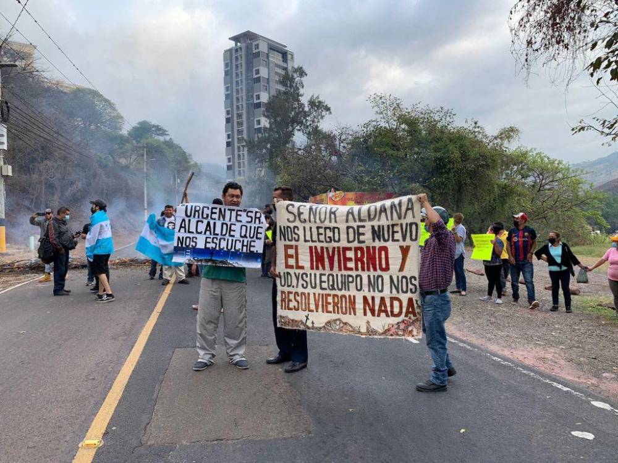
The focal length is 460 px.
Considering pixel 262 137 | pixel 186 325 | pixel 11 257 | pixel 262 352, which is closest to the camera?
pixel 262 352

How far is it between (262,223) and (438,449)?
291 centimetres

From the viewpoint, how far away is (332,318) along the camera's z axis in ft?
14.9

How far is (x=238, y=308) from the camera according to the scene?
5141 millimetres

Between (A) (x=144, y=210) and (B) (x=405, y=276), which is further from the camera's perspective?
(A) (x=144, y=210)

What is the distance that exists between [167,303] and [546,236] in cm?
2939

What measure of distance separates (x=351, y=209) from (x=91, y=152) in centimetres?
4783

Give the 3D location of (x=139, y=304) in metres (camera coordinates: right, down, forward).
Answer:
(-3.17, 1.37, 8.67)

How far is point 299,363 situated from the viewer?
5.08 m

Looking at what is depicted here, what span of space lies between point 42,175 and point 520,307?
1380 inches

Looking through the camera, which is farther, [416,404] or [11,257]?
[11,257]

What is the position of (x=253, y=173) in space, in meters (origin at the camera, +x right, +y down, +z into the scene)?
(-6.44, -6.80, 53.97)

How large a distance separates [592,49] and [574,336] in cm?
440

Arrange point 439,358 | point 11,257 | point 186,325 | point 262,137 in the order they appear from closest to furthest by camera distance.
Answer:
point 439,358 → point 186,325 → point 11,257 → point 262,137

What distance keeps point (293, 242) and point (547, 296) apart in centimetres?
891

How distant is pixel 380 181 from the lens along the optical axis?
22594 mm

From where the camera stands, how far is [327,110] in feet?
167

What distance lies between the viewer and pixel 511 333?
7328 mm

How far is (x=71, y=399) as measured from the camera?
423 cm

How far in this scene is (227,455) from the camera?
3.24 metres

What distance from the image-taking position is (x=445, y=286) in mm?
4586

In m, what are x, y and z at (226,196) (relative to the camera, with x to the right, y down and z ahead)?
(-0.94, -0.40, 5.27)

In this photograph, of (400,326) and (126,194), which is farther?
(126,194)
